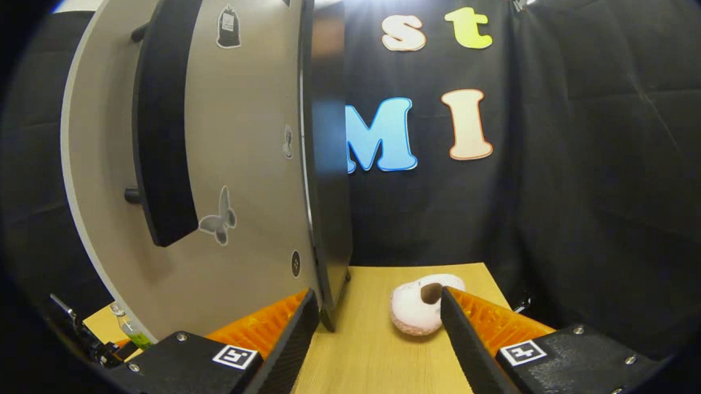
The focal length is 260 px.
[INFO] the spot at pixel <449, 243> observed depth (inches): 11.3
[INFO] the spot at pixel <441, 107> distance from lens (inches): 10.4
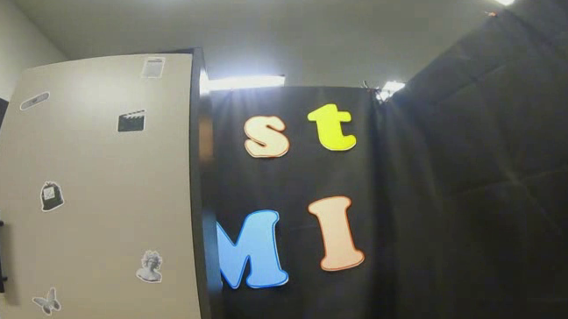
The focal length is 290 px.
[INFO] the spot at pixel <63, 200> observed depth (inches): 3.7
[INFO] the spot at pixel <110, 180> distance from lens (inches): 4.2
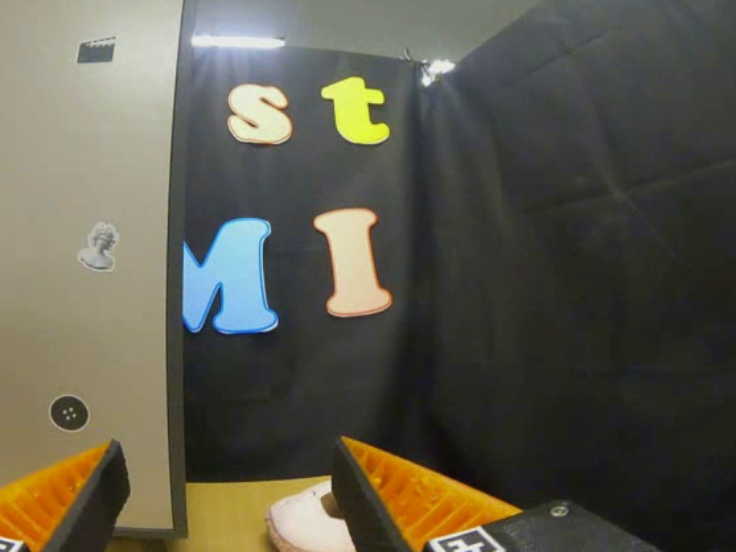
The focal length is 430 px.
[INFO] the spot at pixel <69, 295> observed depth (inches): 12.7
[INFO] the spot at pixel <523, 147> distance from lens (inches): 35.0
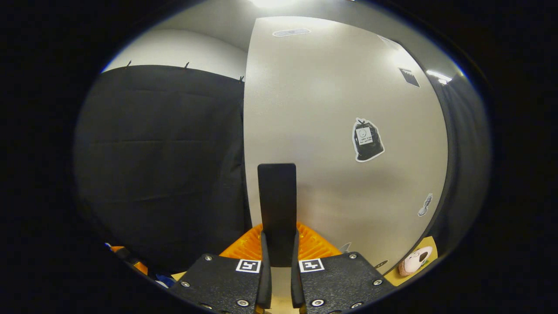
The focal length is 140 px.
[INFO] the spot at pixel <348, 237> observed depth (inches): 5.7
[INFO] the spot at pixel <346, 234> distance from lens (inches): 5.7
